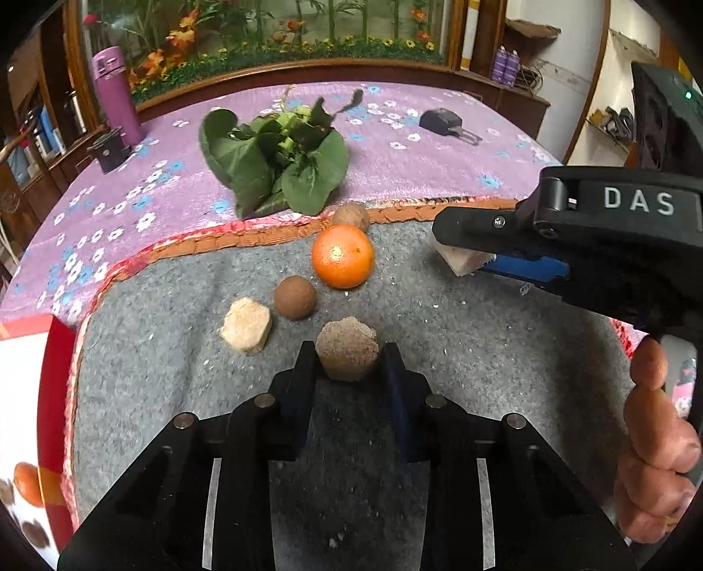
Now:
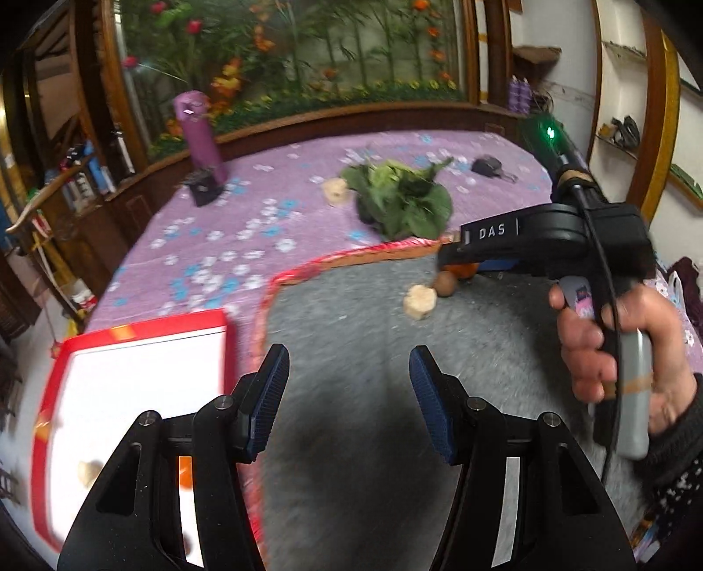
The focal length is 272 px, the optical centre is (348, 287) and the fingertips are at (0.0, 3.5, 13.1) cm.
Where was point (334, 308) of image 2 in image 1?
[146, 320]
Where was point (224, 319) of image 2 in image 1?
[54, 323]
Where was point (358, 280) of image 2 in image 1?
[183, 279]
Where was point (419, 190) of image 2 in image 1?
[304, 140]
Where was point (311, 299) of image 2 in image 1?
[126, 306]
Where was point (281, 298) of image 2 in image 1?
[105, 300]
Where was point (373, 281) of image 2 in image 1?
[194, 284]
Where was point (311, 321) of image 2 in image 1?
[122, 337]
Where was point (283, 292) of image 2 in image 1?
[110, 291]
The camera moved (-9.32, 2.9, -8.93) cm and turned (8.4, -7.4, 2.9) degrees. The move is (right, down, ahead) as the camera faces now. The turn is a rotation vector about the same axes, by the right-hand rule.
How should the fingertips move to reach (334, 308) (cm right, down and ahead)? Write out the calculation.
Match in image 1: (146, 320)
Lens distortion: too large to triangulate
Depth ≈ 23.0 cm
Right of the camera = (x - centre x) * depth / focal length = (334 - 348) * 23.0 / 272 = -1.2 cm
Down from the camera = (y - centre y) * depth / focal length = (308 - 287) * 23.0 / 272 = 1.8 cm
From the fingertips = (right, down, depth) - fingertips = (-1.2, 1.8, 23.0) - (0.0, 3.5, 13.1) = (-1.2, -1.7, 9.9) cm
Between the fingers? no
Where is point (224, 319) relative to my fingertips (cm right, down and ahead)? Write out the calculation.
Match in image 1: (54, 323)
Lens distortion: too large to triangulate
Depth ≈ 21.3 cm
Right of the camera ≈ -10.5 cm
Down from the camera ≈ 2.8 cm
From the fingertips = (right, down, depth) - fingertips = (-10.5, 2.8, 21.3) - (0.0, 3.5, 13.1) = (-10.5, -0.7, 8.2) cm
Between the fingers? no
